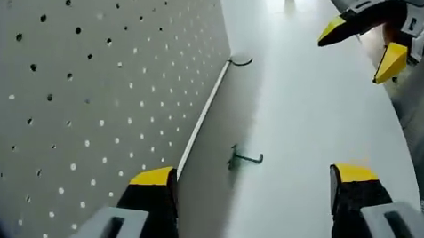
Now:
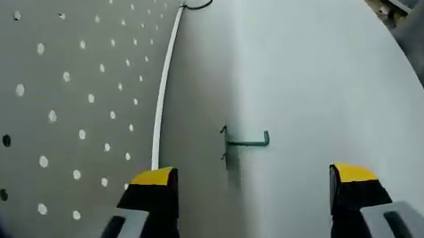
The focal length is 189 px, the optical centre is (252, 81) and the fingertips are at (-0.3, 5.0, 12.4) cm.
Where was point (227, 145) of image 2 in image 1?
[233, 156]
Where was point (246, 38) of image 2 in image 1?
[269, 93]
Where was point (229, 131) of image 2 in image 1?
[238, 148]
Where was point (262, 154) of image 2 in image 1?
[255, 168]
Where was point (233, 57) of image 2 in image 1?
[256, 105]
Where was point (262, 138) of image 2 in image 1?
[258, 157]
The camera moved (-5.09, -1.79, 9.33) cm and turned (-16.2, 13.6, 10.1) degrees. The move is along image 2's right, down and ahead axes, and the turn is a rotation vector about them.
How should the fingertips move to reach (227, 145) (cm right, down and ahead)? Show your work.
In image 1: (233, 156)
Lens distortion: too large to triangulate
Depth ≈ 17.2 cm
Right of the camera ≈ -2.4 cm
Down from the camera ≈ 6.1 cm
From the fingertips = (right, down, depth) - fingertips = (-2.4, 6.1, 17.2) - (-0.3, 5.0, 12.4) = (-2.1, 1.1, 4.8) cm
Would the fingertips close on that exact spot? no
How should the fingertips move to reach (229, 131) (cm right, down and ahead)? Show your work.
In image 1: (238, 148)
Lens distortion: too large to triangulate
Depth ≈ 18.3 cm
Right of the camera ≈ -2.3 cm
Down from the camera ≈ 5.1 cm
From the fingertips = (right, down, depth) - fingertips = (-2.3, 5.1, 18.3) - (-0.3, 5.0, 12.4) = (-2.0, 0.1, 5.9) cm
Would the fingertips close on that exact spot? no
